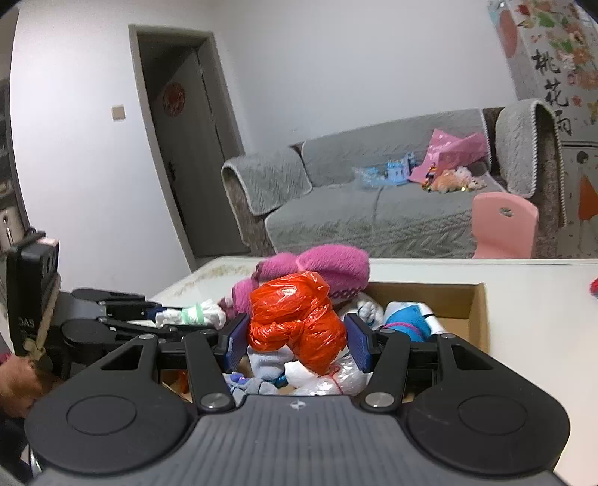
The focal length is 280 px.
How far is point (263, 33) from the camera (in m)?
1.564
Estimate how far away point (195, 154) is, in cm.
216.7
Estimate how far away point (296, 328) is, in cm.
13.6
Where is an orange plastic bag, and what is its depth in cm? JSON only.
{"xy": [291, 307], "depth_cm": 13.9}
